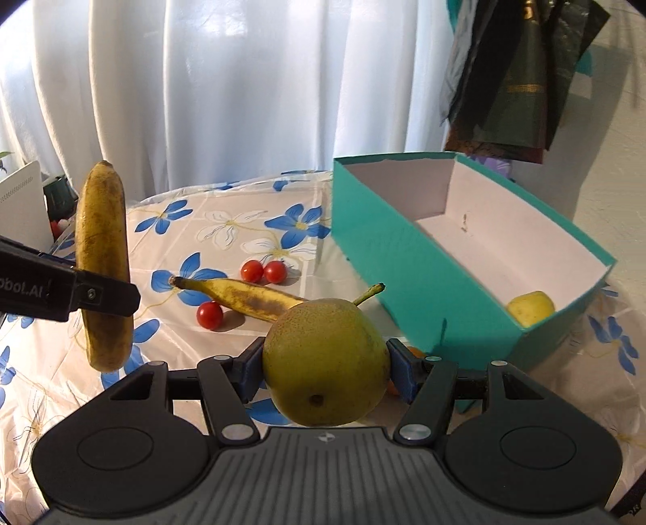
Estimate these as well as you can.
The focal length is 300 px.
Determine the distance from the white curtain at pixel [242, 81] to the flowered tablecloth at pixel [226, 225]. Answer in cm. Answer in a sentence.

The vector from the white curtain at pixel [242, 81] to the flowered tablecloth at pixel [226, 225] has a length of 29.0 cm.

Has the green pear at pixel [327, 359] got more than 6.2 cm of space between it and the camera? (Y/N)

Y

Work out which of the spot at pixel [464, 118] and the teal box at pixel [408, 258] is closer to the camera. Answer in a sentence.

Of the teal box at pixel [408, 258] and the spot at pixel [464, 118], the one nearer the lens is the teal box at pixel [408, 258].

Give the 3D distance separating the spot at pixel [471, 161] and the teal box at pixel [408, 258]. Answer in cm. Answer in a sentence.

Measured in 3D, the distance from the spot at pixel [471, 161] to the teal box at pixel [408, 258] is 24.7 cm.

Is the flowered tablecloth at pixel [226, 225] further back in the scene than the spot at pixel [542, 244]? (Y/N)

Y

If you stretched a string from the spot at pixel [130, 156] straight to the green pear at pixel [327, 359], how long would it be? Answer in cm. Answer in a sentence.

The green pear at pixel [327, 359] lies at a distance from the spot at pixel [130, 156] of about 61.7 cm.

